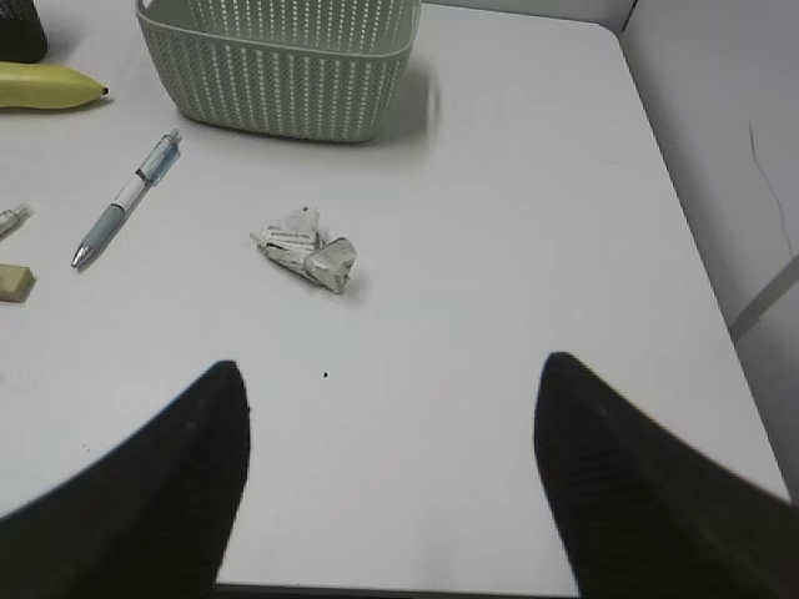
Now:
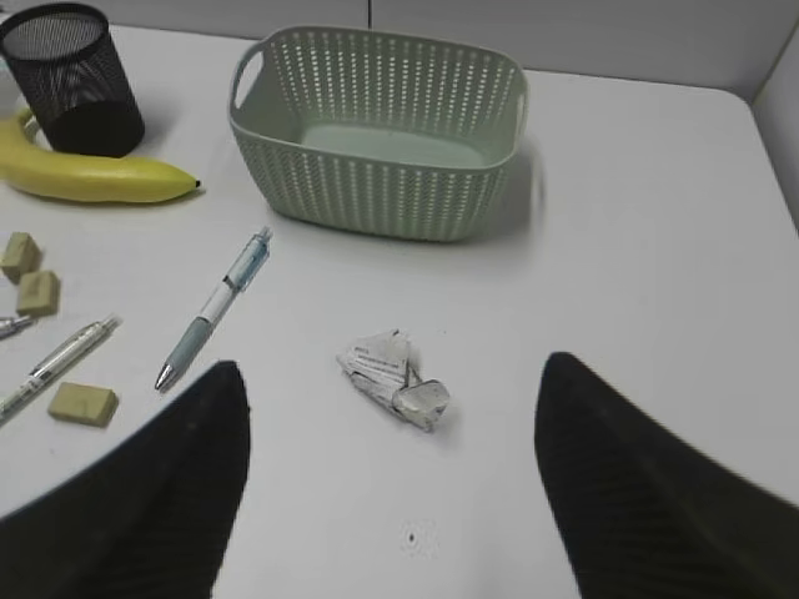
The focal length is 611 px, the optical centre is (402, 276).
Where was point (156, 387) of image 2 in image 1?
[73, 265]
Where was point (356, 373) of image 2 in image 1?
[269, 245]
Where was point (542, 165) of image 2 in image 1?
[437, 82]
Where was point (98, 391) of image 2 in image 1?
[13, 268]
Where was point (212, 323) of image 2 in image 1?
[127, 212]
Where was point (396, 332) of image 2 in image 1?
[306, 208]
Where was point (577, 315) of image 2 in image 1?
[470, 200]
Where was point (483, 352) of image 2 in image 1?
[387, 231]
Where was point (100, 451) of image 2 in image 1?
[19, 319]
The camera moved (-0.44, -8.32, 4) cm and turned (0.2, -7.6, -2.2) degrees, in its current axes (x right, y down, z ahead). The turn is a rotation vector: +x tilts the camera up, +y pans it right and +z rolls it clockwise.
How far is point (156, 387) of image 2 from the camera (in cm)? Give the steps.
In image 1: (73, 265)
Lens distortion: small
With the camera's turn undone = (73, 265) rotated by (-0.2, 7.6, 2.2) degrees = (172, 257)
Disparity in y = 257 - 387 = -130 px
Pixels from centre = 257 - 276 = -19 px
Depth = (focal length * move down - pixels from centre * move ahead) / disparity = (611 * (-8.32) - (-19) * 4) / (-130) = (-5083.52 - (-76)) / (-130) = -5007.52 / (-130) = 38.5 cm
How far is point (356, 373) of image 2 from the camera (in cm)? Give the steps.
In image 1: (269, 245)
Lens distortion: small
With the camera's turn undone = (269, 245) rotated by (-0.2, 7.6, 2.2) degrees = (353, 244)
Disparity in y = 244 - 373 = -129 px
Pixels from centre = 244 - 276 = -32 px
Depth = (focal length * move down - pixels from centre * move ahead) / disparity = (611 * (-8.32) - (-32) * 4) / (-129) = (-5083.52 - (-128)) / (-129) = -4955.52 / (-129) = 38.4 cm
